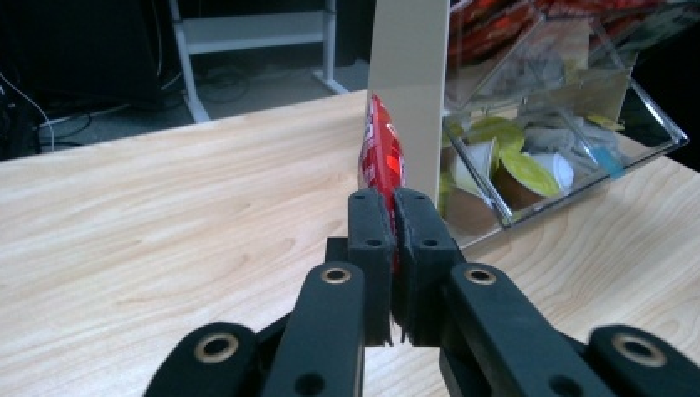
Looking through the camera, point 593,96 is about 0.39 metres away.
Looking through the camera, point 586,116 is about 0.40 metres away.
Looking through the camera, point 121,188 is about 0.36 metres away.
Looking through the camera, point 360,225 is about 0.09 metres away.
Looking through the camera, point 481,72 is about 0.24 metres away.
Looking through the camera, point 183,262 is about 0.30 metres away.
